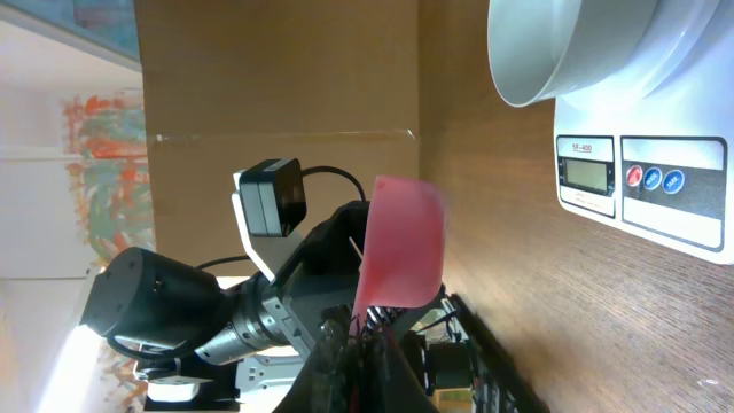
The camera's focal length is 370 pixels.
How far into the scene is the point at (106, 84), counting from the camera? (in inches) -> approx. 81.5 inches
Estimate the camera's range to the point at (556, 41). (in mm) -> approx. 260 millimeters
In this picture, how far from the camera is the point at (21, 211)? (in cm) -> approx. 231.0 centimeters
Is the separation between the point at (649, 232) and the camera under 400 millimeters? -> yes
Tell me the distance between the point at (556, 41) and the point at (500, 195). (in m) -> approx. 0.252 meters
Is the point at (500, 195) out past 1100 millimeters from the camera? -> no
